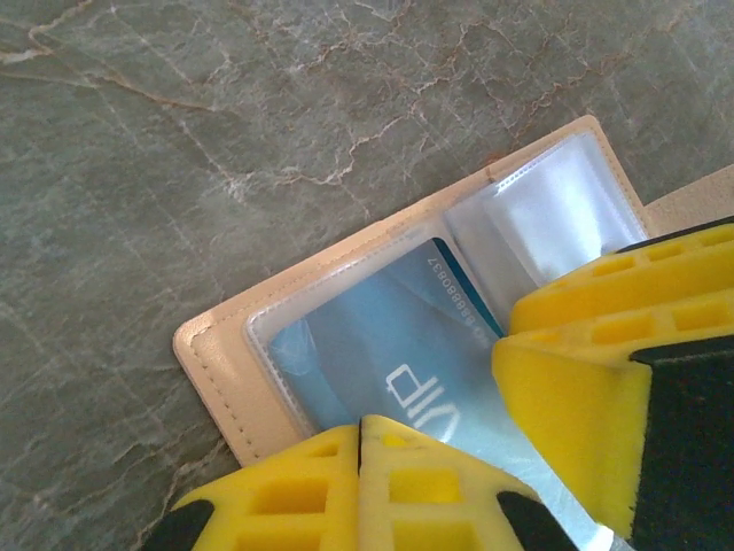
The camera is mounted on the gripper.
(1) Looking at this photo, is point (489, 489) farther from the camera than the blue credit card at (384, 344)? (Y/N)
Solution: N
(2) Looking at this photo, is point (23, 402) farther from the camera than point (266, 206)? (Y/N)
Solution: N
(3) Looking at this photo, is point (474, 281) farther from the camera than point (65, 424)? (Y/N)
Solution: Y
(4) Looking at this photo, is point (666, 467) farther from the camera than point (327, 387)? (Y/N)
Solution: N
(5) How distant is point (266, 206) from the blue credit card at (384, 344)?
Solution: I get 1.7 in.
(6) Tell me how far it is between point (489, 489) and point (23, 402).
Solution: 3.1 in
